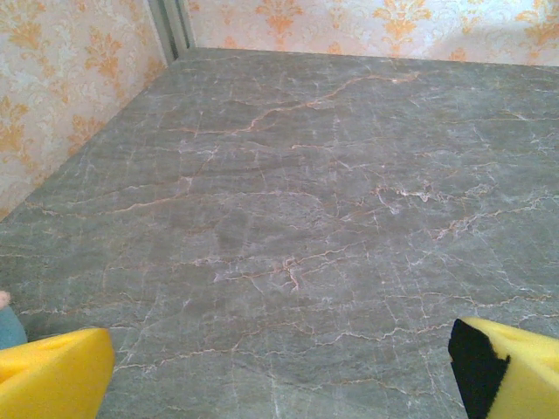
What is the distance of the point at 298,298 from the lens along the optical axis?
19.2 cm

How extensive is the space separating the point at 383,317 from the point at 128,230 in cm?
17.4

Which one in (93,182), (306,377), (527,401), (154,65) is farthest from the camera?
(154,65)

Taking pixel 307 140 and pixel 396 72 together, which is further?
pixel 396 72

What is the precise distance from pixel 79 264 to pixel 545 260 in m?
0.285

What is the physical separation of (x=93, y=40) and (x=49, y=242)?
23.6cm

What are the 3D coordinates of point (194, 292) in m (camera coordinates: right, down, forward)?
(-0.047, 0.048, 0.201)

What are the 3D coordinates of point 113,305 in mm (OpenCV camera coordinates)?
(-95, 55, 199)

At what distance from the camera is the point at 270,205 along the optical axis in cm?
24.3

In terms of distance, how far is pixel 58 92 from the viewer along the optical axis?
33.1 cm

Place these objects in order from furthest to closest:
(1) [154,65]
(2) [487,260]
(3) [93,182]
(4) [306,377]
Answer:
1. (1) [154,65]
2. (3) [93,182]
3. (2) [487,260]
4. (4) [306,377]

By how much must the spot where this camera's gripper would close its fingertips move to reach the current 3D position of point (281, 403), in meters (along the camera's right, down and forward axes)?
(0.002, 0.054, 0.064)

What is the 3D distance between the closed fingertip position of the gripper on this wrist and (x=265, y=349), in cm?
8.9

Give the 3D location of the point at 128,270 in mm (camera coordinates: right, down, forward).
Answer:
(-92, 38, 216)

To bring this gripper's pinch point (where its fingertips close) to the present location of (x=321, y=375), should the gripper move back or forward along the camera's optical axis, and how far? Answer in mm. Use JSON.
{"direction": "forward", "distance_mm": 71}

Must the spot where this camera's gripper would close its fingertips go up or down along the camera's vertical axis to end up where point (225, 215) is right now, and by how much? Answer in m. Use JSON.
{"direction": "up", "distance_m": 0.031}

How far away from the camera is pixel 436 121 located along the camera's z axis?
29.5 centimetres

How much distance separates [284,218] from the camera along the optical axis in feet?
0.766

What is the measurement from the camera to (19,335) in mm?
161

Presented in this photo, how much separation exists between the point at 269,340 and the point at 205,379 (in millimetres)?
36

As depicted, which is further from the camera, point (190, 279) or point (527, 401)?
point (190, 279)

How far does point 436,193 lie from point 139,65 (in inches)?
14.83

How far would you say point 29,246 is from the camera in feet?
0.775

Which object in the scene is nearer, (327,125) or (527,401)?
(527,401)

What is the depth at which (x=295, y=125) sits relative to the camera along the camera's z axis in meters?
0.309

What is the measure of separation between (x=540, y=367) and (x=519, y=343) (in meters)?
0.010

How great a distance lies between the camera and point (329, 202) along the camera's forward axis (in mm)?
241
